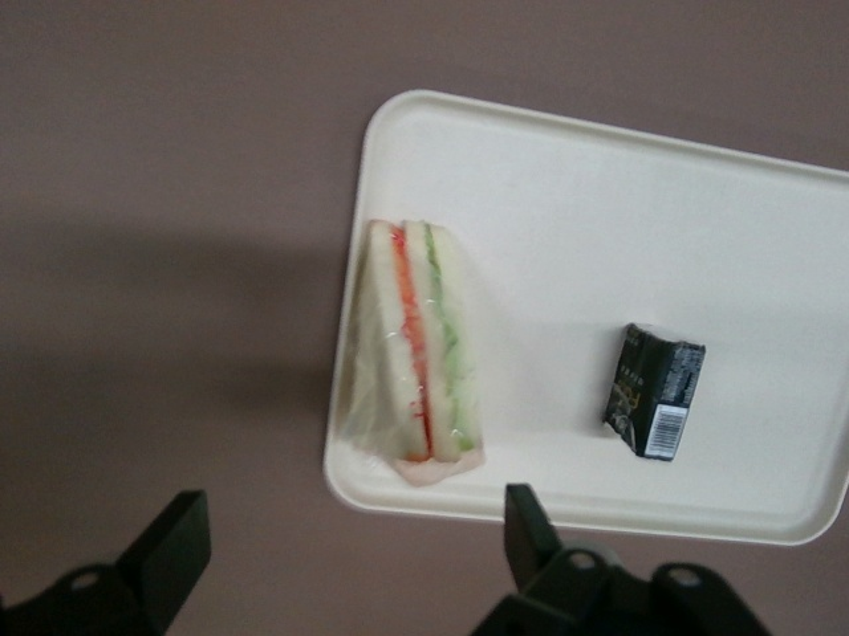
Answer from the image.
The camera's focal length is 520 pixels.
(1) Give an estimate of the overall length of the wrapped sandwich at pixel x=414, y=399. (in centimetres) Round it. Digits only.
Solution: 16
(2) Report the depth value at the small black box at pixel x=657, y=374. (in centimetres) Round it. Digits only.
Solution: 30
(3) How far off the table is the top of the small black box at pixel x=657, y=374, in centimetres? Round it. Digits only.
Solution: 6
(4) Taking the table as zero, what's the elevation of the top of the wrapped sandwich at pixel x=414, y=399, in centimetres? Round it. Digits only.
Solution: 8
